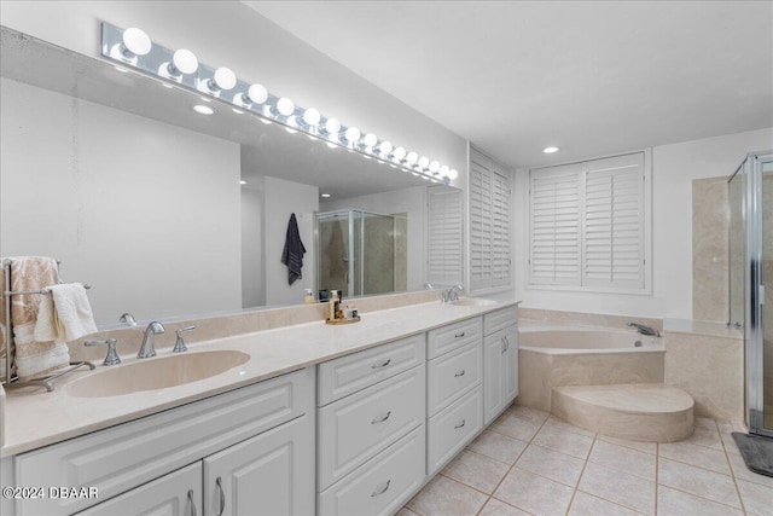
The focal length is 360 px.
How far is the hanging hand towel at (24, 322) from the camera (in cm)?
95.2
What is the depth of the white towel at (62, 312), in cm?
95.5
